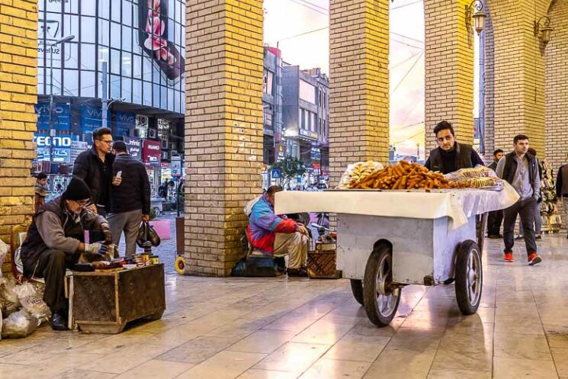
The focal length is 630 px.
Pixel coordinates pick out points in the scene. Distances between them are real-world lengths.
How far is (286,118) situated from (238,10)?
51.3 meters

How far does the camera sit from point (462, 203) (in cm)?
518

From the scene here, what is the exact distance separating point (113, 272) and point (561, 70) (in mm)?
16451

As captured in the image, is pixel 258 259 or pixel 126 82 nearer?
pixel 258 259

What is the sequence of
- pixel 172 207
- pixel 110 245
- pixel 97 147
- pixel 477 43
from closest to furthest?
pixel 110 245
pixel 97 147
pixel 477 43
pixel 172 207

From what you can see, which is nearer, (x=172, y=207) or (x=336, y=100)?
(x=336, y=100)

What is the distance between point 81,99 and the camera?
34437mm

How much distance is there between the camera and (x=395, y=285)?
17.4ft

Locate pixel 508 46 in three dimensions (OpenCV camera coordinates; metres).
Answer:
(5.25, -3.33, 14.84)

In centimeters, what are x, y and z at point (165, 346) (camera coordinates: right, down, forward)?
(-86, 114, 459)

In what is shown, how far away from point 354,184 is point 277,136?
49.7m

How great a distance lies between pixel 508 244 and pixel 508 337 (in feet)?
15.6

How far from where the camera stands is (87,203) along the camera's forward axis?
18.0 ft

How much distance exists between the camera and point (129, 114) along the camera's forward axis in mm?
38637

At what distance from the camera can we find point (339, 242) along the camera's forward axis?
18.1ft

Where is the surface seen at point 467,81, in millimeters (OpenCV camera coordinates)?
(3674, -2152, 12708)

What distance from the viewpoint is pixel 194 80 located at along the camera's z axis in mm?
8179

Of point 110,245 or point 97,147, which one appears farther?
point 97,147

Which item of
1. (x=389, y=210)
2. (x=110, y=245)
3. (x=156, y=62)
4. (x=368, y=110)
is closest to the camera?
(x=389, y=210)

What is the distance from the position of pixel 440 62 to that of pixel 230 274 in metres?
6.93

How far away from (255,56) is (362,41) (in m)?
2.44

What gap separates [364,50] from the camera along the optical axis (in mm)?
10045

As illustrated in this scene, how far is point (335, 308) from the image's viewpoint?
5.95 m
